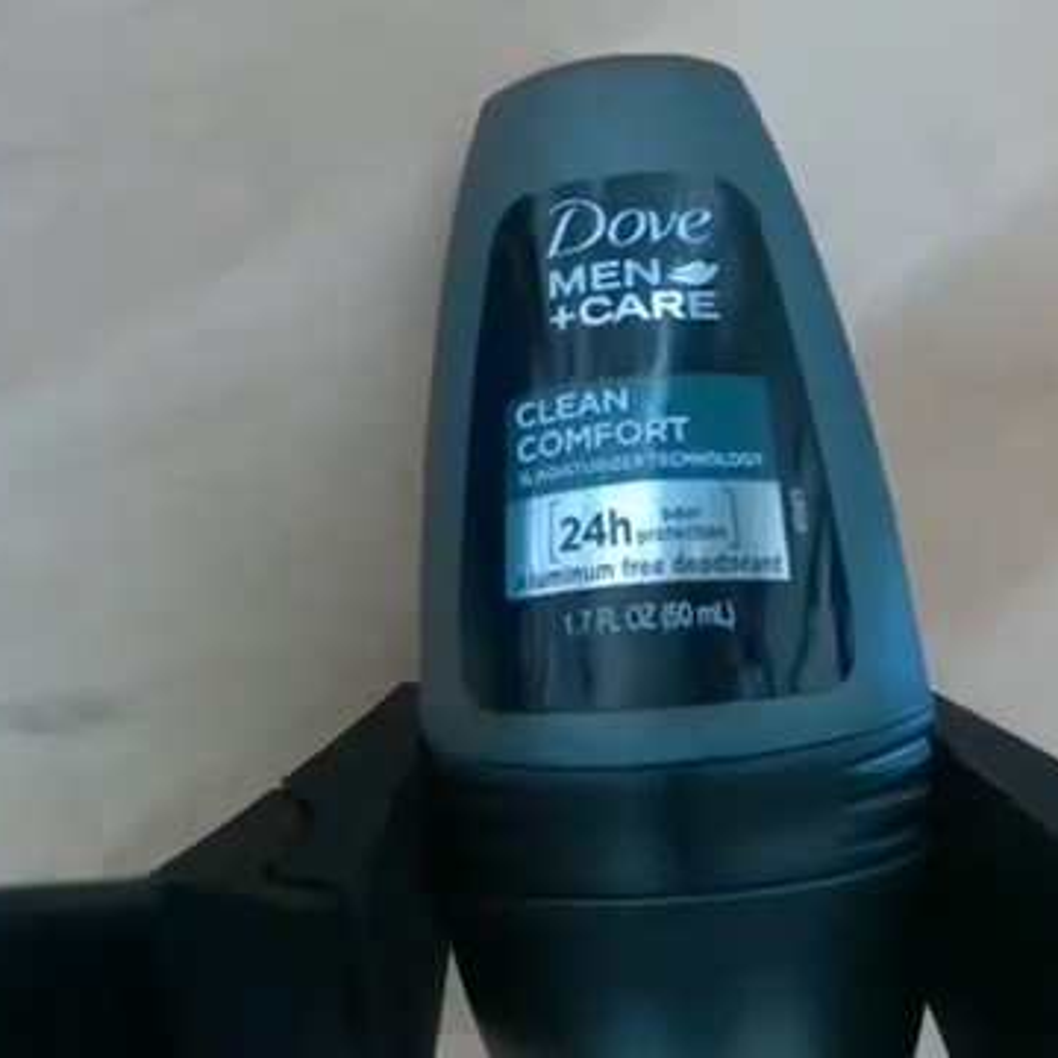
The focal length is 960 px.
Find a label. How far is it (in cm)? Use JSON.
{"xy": [668, 653], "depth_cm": 7.4}
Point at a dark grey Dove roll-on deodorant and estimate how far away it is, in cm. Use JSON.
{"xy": [677, 442], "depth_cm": 7.8}
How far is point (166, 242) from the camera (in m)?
0.105
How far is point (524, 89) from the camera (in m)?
0.093
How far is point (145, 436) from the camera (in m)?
0.105
